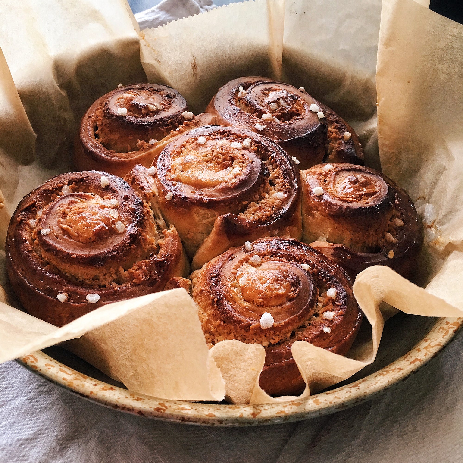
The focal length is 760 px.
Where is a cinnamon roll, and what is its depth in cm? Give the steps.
Position in the image: (88, 247)
Edges: (7, 255), (178, 236)
Size in the image = sqrt((178 - 7)**2 + (255 - 236)**2) = 172 px
Actual size ~ 9.0 cm
Distance = focal length * actual size / size in the image = 760 * 9.0 / 172 = 39.8 cm
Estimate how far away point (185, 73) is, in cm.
52.5
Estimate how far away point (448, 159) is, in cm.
45.0
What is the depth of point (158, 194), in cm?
42.7
